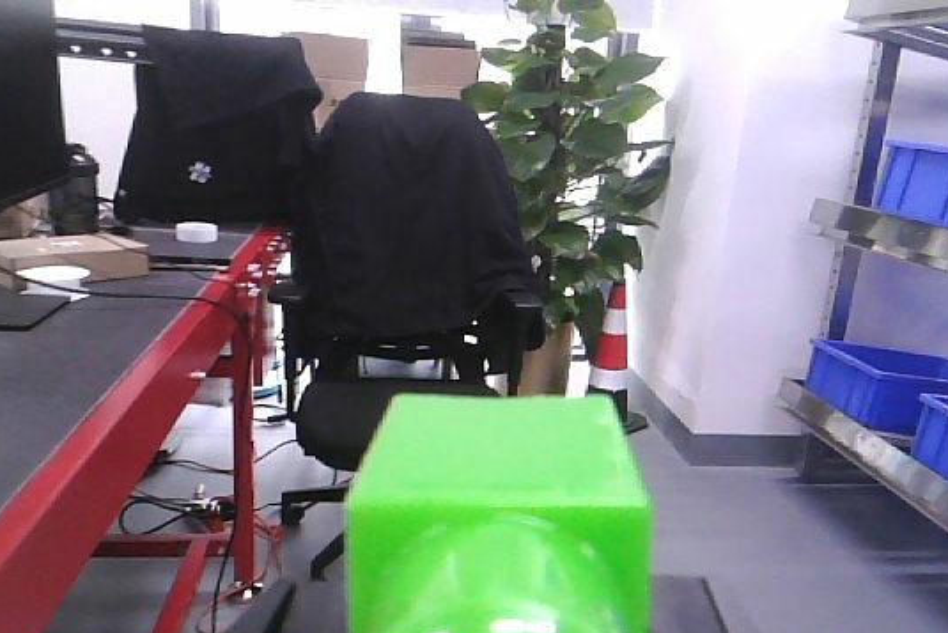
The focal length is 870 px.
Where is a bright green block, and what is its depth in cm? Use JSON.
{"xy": [495, 531], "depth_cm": 8.8}
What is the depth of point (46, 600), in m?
0.724
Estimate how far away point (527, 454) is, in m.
0.101
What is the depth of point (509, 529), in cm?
8.9
